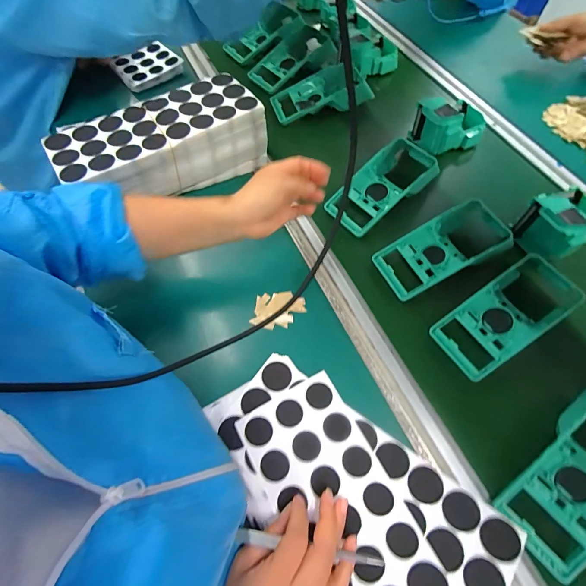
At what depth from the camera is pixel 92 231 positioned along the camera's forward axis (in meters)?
0.338

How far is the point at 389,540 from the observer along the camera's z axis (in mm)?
312

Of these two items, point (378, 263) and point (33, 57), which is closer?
point (378, 263)

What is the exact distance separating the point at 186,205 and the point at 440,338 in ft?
1.142

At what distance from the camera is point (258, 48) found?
74.6cm

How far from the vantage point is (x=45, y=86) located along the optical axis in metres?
0.601

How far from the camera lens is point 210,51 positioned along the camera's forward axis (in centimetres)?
76.6

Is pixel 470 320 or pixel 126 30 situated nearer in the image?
pixel 470 320

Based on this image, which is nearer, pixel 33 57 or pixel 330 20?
pixel 33 57

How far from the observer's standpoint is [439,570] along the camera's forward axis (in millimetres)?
301

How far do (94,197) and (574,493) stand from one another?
1.897 feet

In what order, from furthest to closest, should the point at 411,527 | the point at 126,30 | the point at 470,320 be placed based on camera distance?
the point at 126,30 > the point at 470,320 > the point at 411,527

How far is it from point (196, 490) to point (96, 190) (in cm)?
30.6

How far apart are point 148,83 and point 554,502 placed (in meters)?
0.909

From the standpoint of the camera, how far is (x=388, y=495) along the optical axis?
12.89 inches

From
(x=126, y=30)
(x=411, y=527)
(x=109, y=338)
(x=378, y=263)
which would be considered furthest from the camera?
(x=126, y=30)

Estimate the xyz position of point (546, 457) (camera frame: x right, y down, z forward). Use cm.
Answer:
(26.5, 17.1, 34.6)

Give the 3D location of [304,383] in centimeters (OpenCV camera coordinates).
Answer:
(1.3, 10.4, 38.1)

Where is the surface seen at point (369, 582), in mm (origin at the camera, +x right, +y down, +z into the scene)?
(69, 261, 300)

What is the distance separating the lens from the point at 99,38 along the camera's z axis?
549 mm

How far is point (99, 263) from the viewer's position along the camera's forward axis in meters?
0.355

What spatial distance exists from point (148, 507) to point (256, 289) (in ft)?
1.004

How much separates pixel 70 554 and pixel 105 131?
51.7 cm
